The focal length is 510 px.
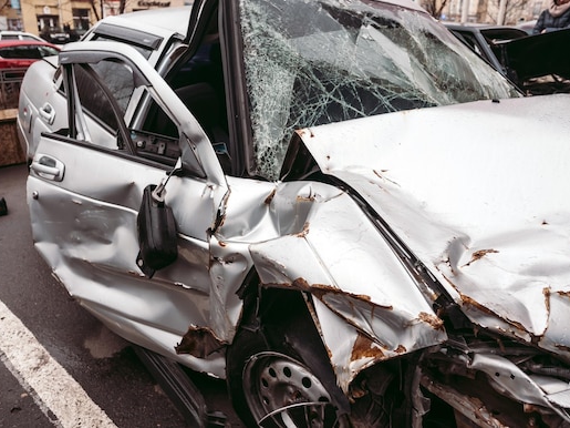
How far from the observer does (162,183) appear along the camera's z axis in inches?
78.7

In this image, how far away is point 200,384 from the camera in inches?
98.9

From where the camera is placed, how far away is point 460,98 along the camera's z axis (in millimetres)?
2479

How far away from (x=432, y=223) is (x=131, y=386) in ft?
5.84

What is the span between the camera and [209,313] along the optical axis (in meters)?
1.96

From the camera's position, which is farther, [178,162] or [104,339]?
[104,339]

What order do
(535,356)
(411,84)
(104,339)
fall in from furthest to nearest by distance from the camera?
(104,339), (411,84), (535,356)

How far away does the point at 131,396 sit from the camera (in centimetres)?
247

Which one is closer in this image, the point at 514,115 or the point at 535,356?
the point at 535,356

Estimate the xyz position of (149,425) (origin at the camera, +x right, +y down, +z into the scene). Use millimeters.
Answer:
(-607, 948, 2285)

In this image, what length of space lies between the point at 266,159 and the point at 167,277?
2.11 feet

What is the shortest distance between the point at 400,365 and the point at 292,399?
1.70 feet

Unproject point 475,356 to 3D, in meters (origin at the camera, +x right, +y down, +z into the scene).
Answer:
(0.49, 0.36, 1.31)

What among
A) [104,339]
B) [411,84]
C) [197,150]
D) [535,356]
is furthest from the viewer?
[104,339]

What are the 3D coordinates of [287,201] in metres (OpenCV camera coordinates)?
(0.01, -0.04, 1.73)

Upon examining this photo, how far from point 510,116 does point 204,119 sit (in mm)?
1496

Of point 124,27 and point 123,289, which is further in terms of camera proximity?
point 124,27

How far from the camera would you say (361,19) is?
8.37 ft

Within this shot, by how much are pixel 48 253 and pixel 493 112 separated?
234 centimetres

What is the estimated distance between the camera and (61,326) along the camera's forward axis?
305cm

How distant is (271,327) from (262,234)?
332 millimetres

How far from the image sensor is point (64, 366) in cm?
268

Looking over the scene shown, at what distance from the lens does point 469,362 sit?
1313 millimetres
